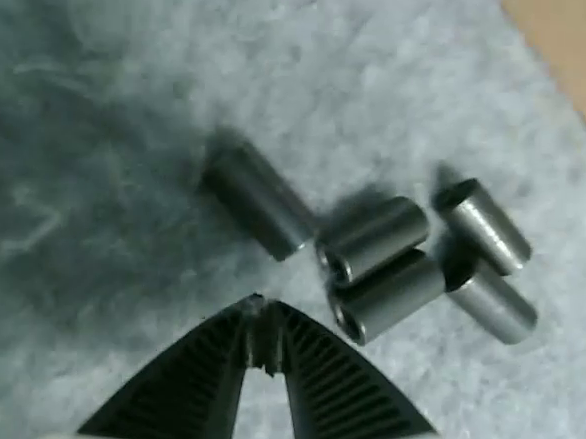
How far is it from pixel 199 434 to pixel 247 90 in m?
0.10

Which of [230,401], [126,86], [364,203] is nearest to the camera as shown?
[230,401]

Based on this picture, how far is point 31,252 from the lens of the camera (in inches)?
4.52

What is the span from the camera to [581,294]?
7.72 inches

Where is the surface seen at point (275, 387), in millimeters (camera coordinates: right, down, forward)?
(-5, 51, 137)

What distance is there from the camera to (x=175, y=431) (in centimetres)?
8.1

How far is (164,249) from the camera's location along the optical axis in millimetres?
128

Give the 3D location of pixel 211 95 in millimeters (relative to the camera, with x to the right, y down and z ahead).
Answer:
(-25, -37, 137)

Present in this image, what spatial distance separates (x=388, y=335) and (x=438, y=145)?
7.3 centimetres

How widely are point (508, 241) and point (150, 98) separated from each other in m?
0.13

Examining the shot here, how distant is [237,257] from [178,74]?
5.7cm

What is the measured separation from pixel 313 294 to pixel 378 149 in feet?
0.18

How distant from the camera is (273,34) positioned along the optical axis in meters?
0.15

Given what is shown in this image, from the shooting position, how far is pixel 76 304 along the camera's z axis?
0.386ft

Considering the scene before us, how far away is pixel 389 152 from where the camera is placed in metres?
0.16

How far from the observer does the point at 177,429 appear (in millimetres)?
81

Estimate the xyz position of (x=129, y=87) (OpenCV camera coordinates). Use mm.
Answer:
(-46, -37, 127)

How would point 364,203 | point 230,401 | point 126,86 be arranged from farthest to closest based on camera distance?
point 364,203 → point 126,86 → point 230,401

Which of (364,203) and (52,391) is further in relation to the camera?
(364,203)

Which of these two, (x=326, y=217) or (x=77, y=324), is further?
(x=326, y=217)

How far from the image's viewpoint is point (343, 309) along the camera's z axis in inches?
5.64

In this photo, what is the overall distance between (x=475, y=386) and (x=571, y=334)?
0.188 feet

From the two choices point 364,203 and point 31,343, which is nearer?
point 31,343
